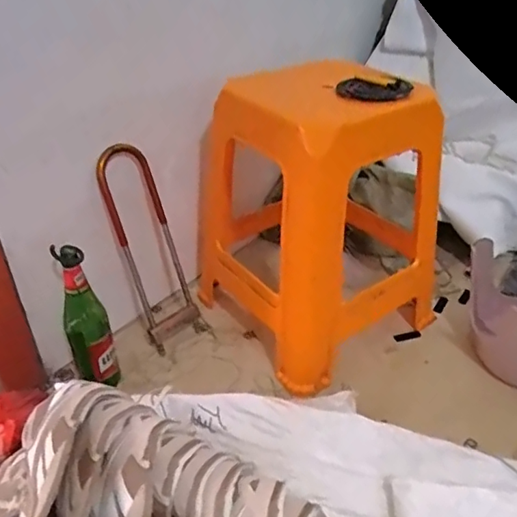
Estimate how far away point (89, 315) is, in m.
0.843
